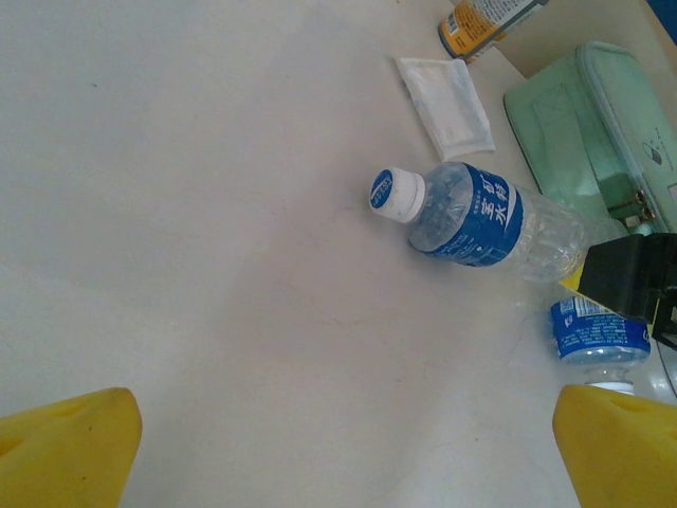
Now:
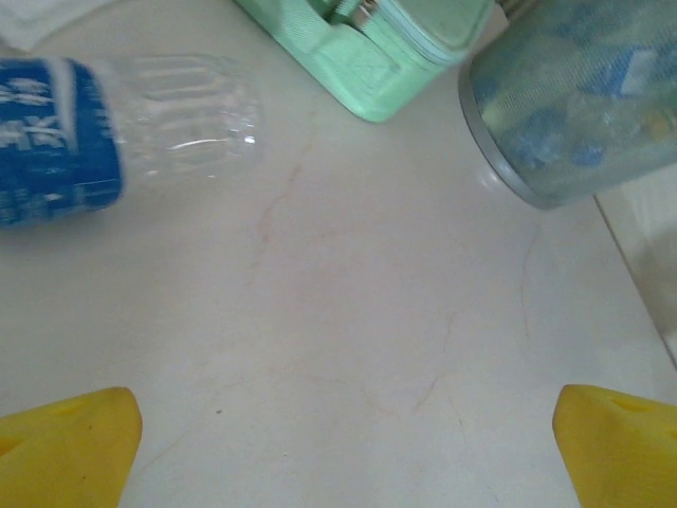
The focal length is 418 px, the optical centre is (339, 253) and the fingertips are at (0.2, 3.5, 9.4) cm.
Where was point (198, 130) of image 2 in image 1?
[549, 243]
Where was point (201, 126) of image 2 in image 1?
[554, 243]
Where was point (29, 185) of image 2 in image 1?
[477, 237]
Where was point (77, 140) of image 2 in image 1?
[508, 224]
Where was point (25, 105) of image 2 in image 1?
[498, 198]
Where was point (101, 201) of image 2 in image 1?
[485, 262]
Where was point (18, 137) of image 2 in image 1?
[491, 212]
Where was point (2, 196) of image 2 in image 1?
[464, 238]
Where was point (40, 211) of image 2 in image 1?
[465, 253]
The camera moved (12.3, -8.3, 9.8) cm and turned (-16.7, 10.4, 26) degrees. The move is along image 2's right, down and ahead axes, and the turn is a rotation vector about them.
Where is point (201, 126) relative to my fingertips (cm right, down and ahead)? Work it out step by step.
Match in image 1: (554, 243)
Lens distortion: small
With the camera's turn undone = (554, 243) rotated by (16.7, -10.4, -26) degrees = (427, 46)
Shift in x = 427 - 201 = 226 px
Pixels from centre = 427 - 339 = 88 px
Depth = (focal length * move right - pixels from centre * move ahead) / shift = (418 * 12.3 - 88 * 9.8) / 226 = (5141.4 - 862.4) / 226 = 4279 / 226 = 18.9 cm
Right of the camera = (x - centre x) * depth / focal length = (201 - 339) * 18.9 / 418 = -6.2 cm
Down from the camera = (y - centre y) * depth / focal length = (126 - 253) * 18.9 / 418 = -5.7 cm
From the fingertips = (right, down, depth) - fingertips = (-6.2, -5.7, 18.9) - (0.2, 3.5, 9.4) = (-6.4, -9.2, 9.5) cm
Is that point where the fingertips would close? no
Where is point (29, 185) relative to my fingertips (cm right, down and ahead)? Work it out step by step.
Match in image 1: (477, 237)
Lens distortion: small
With the camera's turn undone = (477, 237) rotated by (16.7, -10.4, -26) degrees = (356, 72)
Shift in x = 356 - 29 = 327 px
Pixels from centre = 356 - 339 = 17 px
Depth = (focal length * move right - pixels from centre * move ahead) / shift = (418 * 12.3 - 17 * 9.8) / 327 = (5141.4 - 166.6) / 327 = 4974.8 / 327 = 15.2 cm
Right of the camera ~ -11.5 cm
Down from the camera ~ -2.5 cm
From the fingertips = (right, down, depth) - fingertips = (-11.5, -2.5, 15.2) - (0.2, 3.5, 9.4) = (-11.7, -6.0, 5.8) cm
Is that point where the fingertips would close? no
